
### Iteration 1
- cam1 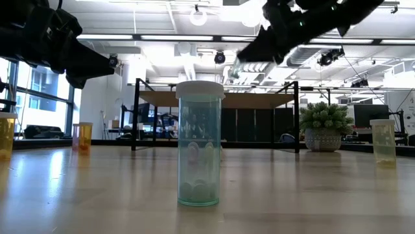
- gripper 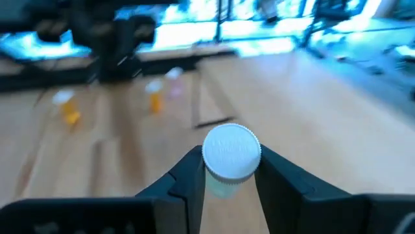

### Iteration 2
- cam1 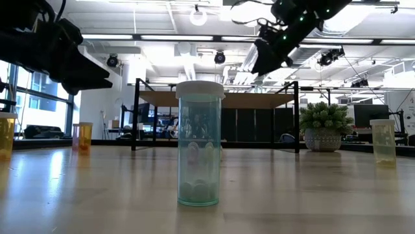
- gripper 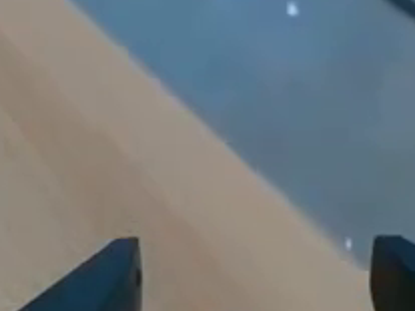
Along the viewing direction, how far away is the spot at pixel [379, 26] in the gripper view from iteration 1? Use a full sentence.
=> The camera is separated from the spot at pixel [379, 26] in the gripper view from iteration 1 by 378.9 cm.
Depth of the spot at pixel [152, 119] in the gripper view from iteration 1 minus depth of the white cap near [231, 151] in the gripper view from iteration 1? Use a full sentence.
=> The depth gap between the white cap near [231, 151] in the gripper view from iteration 1 and the farther spot at pixel [152, 119] in the gripper view from iteration 1 is 35.8 cm.
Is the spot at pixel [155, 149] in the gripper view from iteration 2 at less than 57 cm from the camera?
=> Yes.
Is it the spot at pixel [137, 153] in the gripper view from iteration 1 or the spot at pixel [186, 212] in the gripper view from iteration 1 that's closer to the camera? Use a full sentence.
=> Of the spot at pixel [137, 153] in the gripper view from iteration 1 and the spot at pixel [186, 212] in the gripper view from iteration 1, the one in front from the camera's view is the spot at pixel [186, 212] in the gripper view from iteration 1.
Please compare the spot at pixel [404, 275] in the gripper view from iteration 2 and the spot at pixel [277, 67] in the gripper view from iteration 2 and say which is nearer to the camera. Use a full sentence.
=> Looking at the spot at pixel [404, 275] in the gripper view from iteration 2 and the spot at pixel [277, 67] in the gripper view from iteration 2, the camera sits closer to the spot at pixel [404, 275] in the gripper view from iteration 2.
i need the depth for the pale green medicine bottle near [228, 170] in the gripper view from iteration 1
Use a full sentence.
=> Looking through the camera, the pale green medicine bottle near [228, 170] in the gripper view from iteration 1 is about 8.6 cm away.
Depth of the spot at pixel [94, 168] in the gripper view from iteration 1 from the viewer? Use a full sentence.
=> The spot at pixel [94, 168] in the gripper view from iteration 1 lies at roughly 34.6 cm from the camera.
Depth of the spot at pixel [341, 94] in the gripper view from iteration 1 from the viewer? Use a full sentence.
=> The spot at pixel [341, 94] in the gripper view from iteration 1 has a depth from the camera of 28.6 cm.
